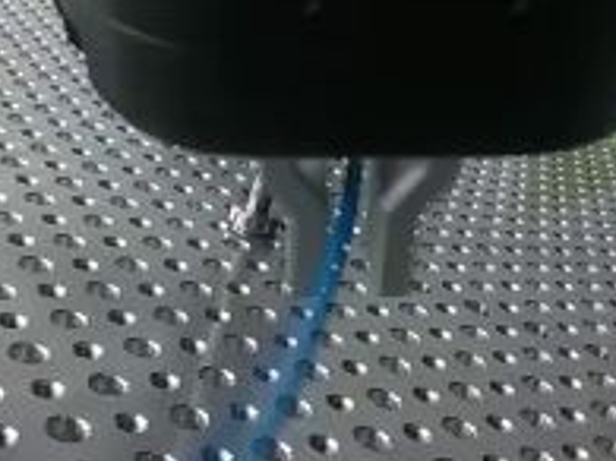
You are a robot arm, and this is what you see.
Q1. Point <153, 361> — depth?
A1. Depth: 23.2 cm.

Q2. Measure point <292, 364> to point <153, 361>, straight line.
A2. The distance is about 3.8 cm.

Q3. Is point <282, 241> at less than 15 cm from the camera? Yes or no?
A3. No

